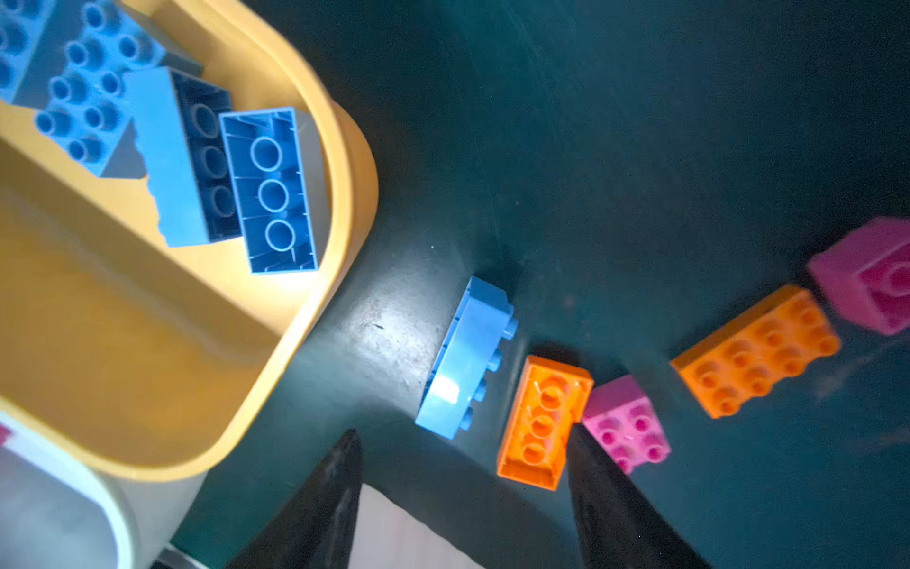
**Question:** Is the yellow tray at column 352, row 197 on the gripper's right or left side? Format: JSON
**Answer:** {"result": "left"}

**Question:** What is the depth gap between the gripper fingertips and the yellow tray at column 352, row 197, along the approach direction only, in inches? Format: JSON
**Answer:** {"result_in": 1.1}

